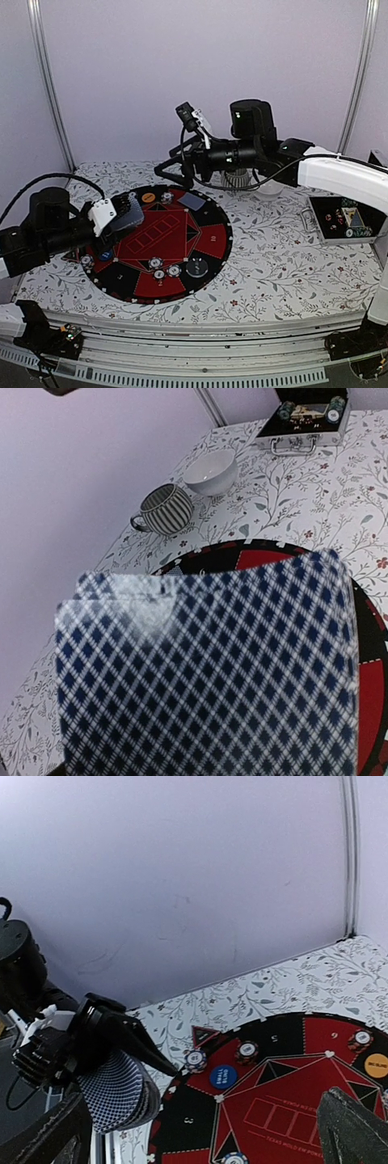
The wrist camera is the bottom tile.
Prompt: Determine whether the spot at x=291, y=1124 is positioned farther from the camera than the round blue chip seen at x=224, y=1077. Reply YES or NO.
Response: NO

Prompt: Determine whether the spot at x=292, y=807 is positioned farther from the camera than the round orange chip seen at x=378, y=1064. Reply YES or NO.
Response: YES

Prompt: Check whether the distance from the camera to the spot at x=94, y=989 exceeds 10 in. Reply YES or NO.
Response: YES

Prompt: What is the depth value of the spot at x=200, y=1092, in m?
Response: Roughly 0.444 m from the viewpoint.

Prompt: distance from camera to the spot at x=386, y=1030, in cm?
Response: 42.6 cm or so.

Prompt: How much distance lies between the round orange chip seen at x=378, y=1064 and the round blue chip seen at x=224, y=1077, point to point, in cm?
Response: Roughly 27.2 cm in a straight line.

